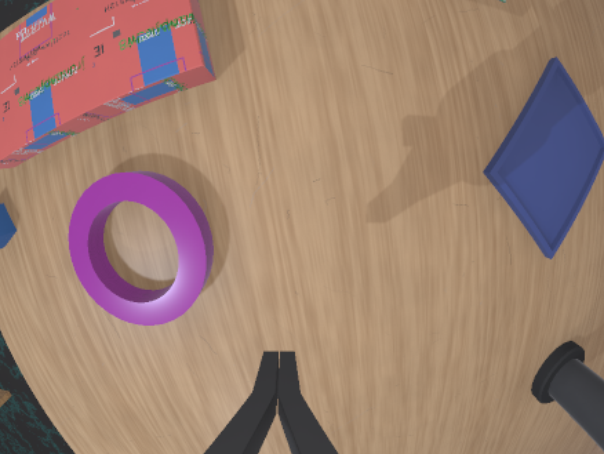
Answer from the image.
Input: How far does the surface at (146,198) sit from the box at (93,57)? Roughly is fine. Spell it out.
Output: Eleven centimetres.
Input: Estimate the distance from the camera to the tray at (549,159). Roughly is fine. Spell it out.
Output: Twenty-two centimetres.
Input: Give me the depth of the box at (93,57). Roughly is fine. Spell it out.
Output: Fifteen centimetres.
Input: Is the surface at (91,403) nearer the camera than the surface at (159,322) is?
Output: No.
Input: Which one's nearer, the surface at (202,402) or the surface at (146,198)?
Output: The surface at (146,198).
